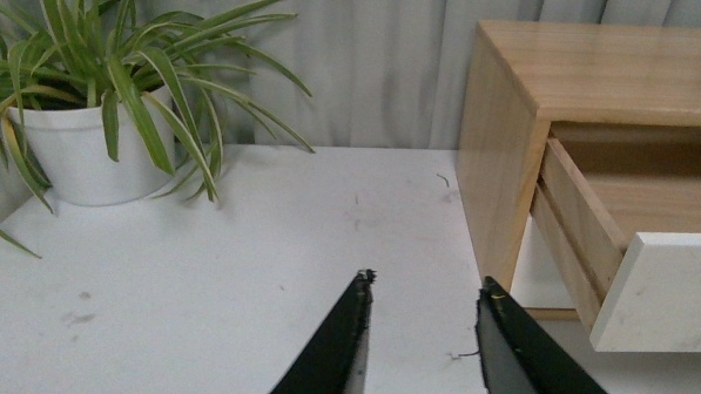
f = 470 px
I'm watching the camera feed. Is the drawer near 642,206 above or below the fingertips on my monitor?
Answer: above
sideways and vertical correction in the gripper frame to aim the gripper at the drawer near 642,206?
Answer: right by 0.208 m, then down by 0.141 m
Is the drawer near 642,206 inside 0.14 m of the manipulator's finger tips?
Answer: no
